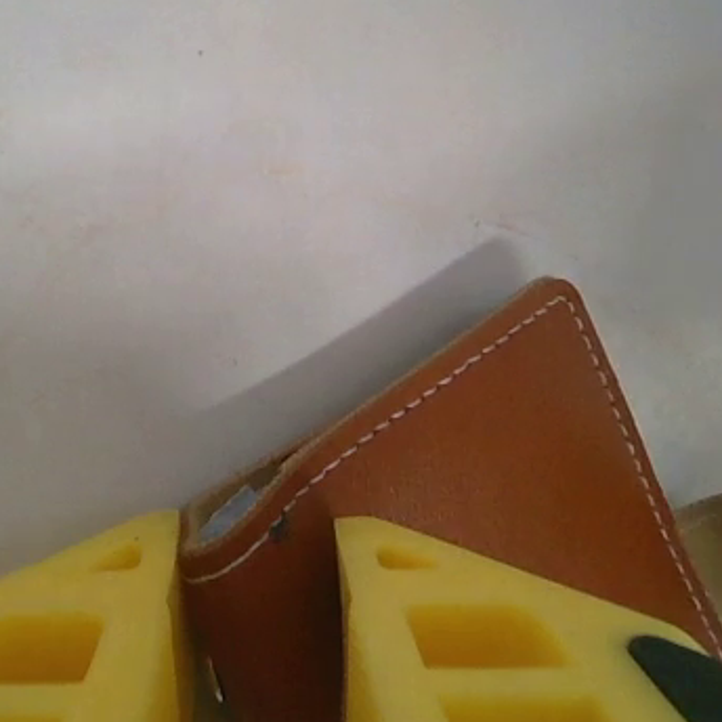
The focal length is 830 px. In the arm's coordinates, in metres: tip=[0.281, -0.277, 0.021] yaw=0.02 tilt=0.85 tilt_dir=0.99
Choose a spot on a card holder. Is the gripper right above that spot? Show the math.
Card holder: at (479, 473)
Going straight down, the gripper lands at: (262, 557)
Error right in the image ≈ 0.031 m
Error up in the image ≈ 0.009 m
Image right, in the arm's axes = (cos(yaw), sin(yaw)) = (cos(0.02), sin(0.02)) = (1.000, 0.020)
Image up, in the arm's axes = (-sin(yaw), cos(yaw)) = (-0.020, 1.000)
Move = error right * image right + error up * image up = 0.031 * (1.000, 0.020) + 0.009 * (-0.020, 1.000) = (0.031, 0.010) m
New position = tip + move = (0.281, -0.277) + (0.031, 0.010) = (0.312, -0.267) m
Length of the move = sqrt(0.031^2 + 0.010^2) = 0.033 m
Lined up (within 0.02 m)? 0.033 >= 0.02, so no
